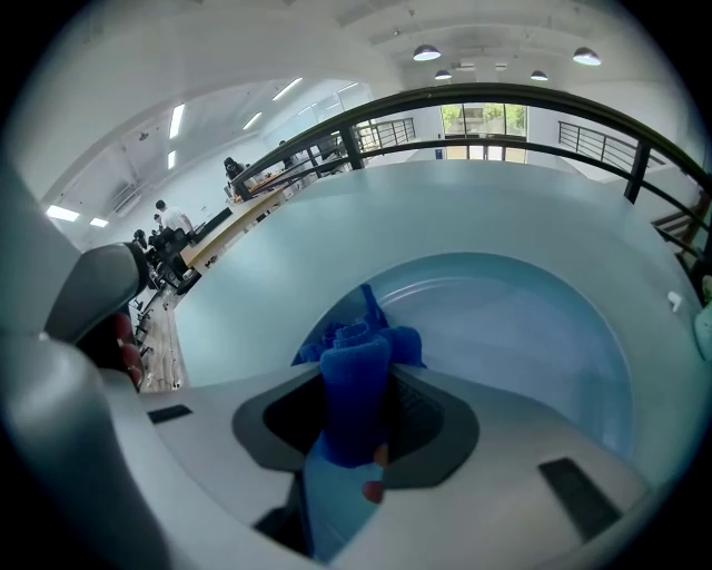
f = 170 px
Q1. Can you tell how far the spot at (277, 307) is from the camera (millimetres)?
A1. 210mm

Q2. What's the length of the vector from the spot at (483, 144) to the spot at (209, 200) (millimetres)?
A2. 6037mm

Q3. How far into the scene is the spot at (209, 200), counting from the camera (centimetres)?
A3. 368.8cm

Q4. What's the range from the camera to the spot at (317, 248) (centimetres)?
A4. 28.4cm

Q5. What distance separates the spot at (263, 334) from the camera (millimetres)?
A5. 184mm

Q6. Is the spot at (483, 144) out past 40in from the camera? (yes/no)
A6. No

